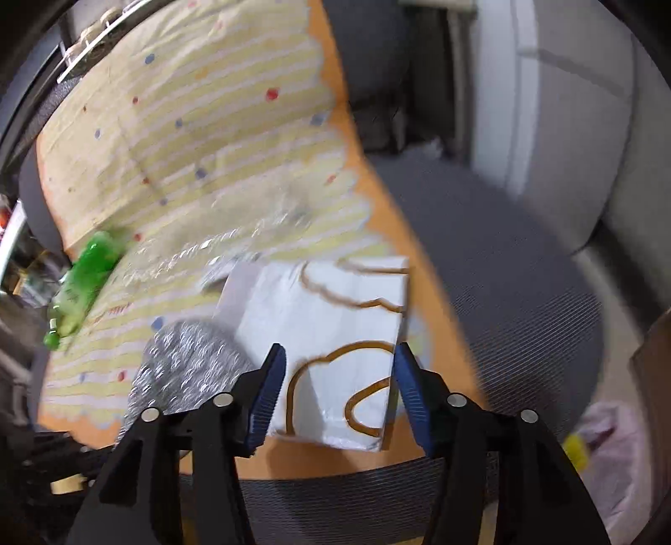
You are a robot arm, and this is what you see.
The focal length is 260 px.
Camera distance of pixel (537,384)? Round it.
11 centimeters

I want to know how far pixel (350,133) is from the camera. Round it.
30 centimeters

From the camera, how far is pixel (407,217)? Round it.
21 centimeters

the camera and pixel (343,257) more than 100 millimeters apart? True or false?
True

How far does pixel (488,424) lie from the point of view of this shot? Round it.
6 centimeters

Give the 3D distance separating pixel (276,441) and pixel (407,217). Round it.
19 centimeters

